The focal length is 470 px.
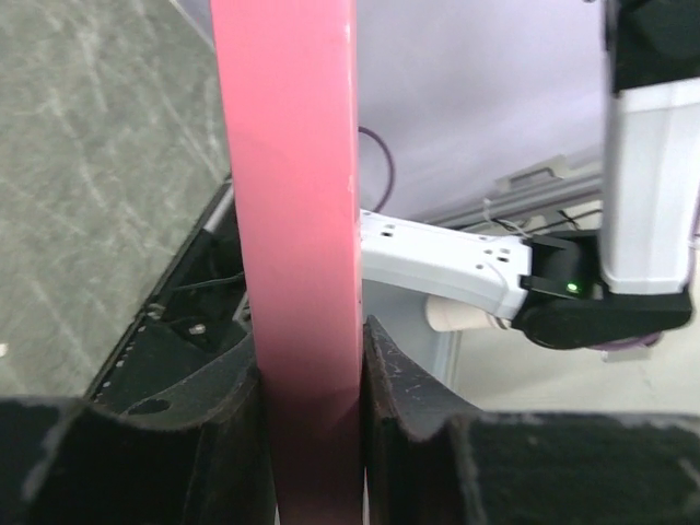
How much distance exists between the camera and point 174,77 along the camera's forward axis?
0.544 m

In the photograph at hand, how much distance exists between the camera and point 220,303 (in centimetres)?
51.1

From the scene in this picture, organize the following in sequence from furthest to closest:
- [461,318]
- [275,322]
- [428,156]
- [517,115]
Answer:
1. [461,318]
2. [428,156]
3. [517,115]
4. [275,322]

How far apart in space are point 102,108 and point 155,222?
4.82 inches

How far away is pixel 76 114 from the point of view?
44.2cm

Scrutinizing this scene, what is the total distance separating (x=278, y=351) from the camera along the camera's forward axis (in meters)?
0.090

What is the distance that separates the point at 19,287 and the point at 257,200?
38.8 cm

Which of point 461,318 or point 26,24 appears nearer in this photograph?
point 26,24

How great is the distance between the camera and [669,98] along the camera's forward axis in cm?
25.7

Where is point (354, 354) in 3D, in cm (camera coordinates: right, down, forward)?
(0.1, 1.8, 9.0)

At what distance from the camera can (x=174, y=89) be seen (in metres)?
0.540

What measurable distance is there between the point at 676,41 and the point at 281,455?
26.3 centimetres

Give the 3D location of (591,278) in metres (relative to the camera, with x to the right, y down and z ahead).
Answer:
(0.206, 0.014, 0.404)

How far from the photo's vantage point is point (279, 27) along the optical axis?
0.229 ft

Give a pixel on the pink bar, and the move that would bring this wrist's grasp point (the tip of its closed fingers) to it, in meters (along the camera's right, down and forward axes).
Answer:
(294, 164), offset (-0.002, -0.034, -0.074)

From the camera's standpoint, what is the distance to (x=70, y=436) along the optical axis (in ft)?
0.114

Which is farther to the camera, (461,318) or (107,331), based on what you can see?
(461,318)

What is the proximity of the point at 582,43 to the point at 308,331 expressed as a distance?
0.593 m
